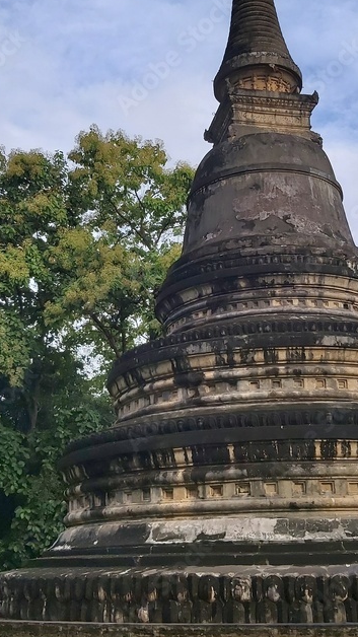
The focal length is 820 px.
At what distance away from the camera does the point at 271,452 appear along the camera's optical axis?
12667 mm

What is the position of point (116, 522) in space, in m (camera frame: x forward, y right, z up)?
(13.79, -1.05, -3.38)

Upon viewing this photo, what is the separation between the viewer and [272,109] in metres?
21.4

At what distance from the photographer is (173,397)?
16.0m

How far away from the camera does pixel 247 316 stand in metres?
17.3

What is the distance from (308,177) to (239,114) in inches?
110

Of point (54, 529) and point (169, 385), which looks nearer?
point (169, 385)

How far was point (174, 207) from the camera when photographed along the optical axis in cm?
2947

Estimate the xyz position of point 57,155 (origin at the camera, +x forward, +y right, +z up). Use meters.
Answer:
(29.52, -4.46, 5.96)

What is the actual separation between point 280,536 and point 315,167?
10.8 meters

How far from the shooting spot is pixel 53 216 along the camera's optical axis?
2811 cm

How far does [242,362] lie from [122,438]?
285 cm

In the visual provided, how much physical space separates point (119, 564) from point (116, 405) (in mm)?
6177

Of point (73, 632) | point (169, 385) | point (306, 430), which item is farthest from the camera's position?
point (169, 385)

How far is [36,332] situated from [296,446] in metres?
15.8

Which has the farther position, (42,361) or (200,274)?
(42,361)

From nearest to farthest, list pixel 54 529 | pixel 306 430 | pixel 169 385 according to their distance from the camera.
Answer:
pixel 306 430
pixel 169 385
pixel 54 529

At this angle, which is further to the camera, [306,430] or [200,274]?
[200,274]

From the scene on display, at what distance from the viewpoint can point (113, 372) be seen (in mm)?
17690

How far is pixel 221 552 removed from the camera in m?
11.7

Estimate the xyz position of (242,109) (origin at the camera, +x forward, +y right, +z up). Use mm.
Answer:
(21201, 1687, 5524)

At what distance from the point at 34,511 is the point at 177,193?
1225 cm

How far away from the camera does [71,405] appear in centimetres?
2918
